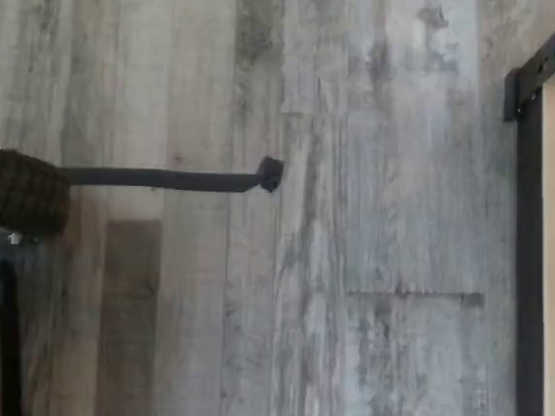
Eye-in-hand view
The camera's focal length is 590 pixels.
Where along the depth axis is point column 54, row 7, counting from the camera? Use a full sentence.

Looking through the camera, point column 54, row 7 is about 637 mm away.

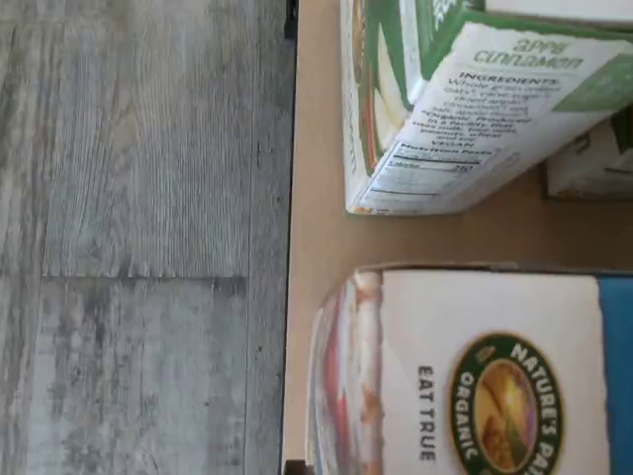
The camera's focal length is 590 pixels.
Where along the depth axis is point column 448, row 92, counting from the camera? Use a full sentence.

Looking through the camera, point column 448, row 92 is about 160 mm away.

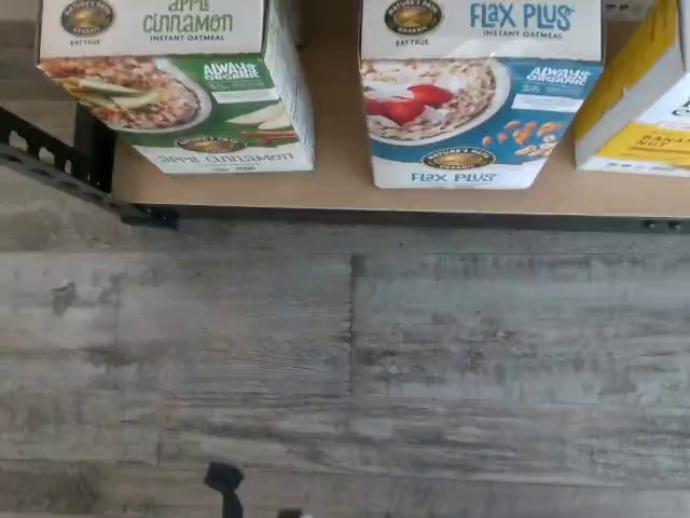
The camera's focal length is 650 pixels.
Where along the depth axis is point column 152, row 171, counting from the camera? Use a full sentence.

Looking through the camera, point column 152, row 171 is about 555 mm away.

